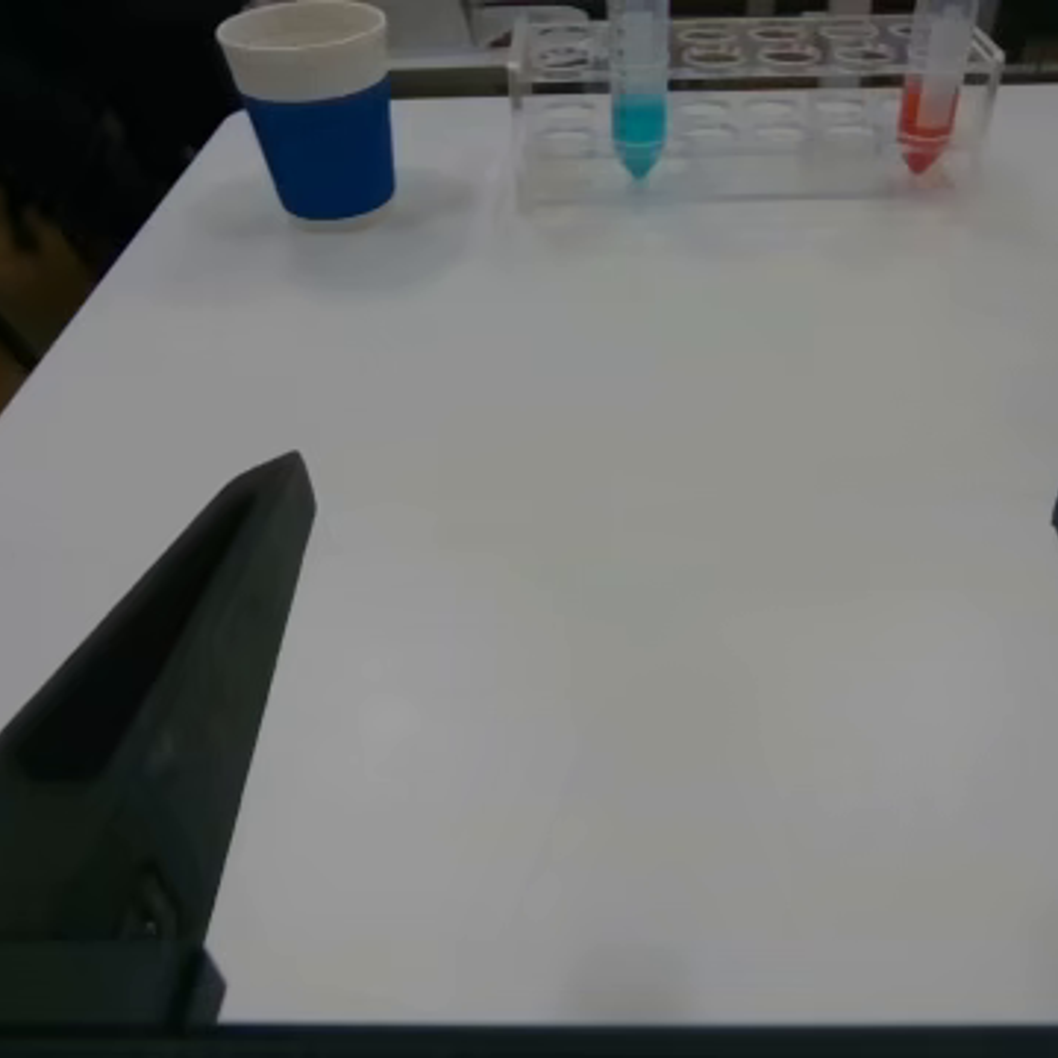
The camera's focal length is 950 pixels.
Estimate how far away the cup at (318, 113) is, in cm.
43.4
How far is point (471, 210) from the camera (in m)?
0.50
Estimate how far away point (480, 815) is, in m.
0.25
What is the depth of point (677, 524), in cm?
32.2
